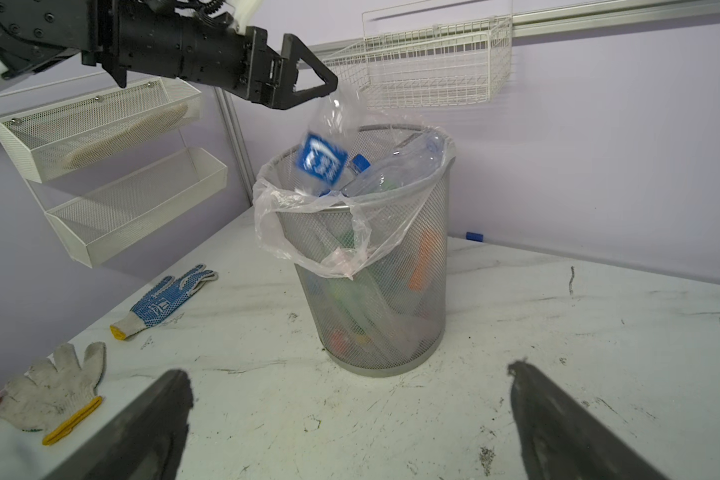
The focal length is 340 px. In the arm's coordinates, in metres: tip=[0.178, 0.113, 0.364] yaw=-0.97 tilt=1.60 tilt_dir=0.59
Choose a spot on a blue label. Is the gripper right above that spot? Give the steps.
Blue label: at (322, 159)
Spot straight below the gripper: below the picture
Gap right in the picture ≈ -0.036 m
Gap up in the picture ≈ 0.357 m
Picture right, in the arm's axes = (cos(yaw), sin(yaw)) = (cos(-0.97), sin(-0.97)) = (0.565, -0.825)
Picture up, in the arm's axes = (-sin(yaw), cos(yaw)) = (0.825, 0.565)
Move = gap right × picture right + gap up × picture up = -0.036 × (0.565, -0.825) + 0.357 × (0.825, 0.565) = (0.274, 0.231) m
Target = tip + move = (0.178, 0.113) + (0.274, 0.231) = (0.452, 0.344) m
Distance to move = √(0.274² + 0.231²) = 0.358 m
Lined up (within 0.02 m)? 0.358 ≥ 0.02, so no
